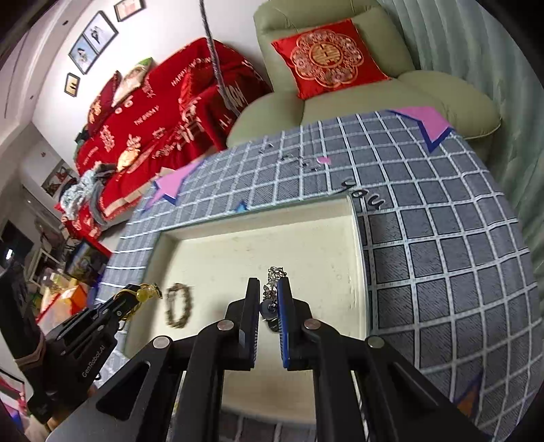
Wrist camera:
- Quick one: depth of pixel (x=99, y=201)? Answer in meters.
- 1.35 metres.
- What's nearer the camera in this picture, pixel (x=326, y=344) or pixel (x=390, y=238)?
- Pixel (x=326, y=344).
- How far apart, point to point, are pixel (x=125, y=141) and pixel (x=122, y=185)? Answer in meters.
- 0.64 metres.
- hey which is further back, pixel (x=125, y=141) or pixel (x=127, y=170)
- Pixel (x=125, y=141).
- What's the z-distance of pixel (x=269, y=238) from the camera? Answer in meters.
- 0.25 metres.
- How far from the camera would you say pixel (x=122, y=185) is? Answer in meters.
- 1.20 metres.
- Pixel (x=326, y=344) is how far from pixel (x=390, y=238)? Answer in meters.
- 0.17 metres.
